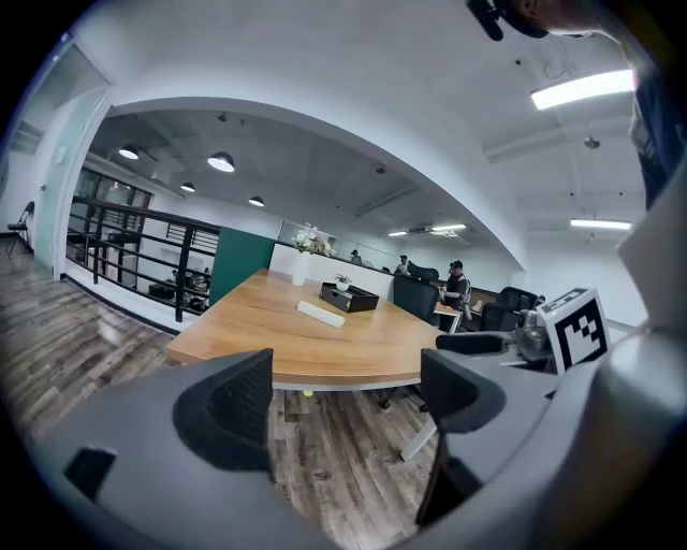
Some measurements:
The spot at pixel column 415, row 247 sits 597 cm from the camera.
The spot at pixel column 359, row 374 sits 30 cm from the camera.
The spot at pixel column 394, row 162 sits 149 cm from the camera.
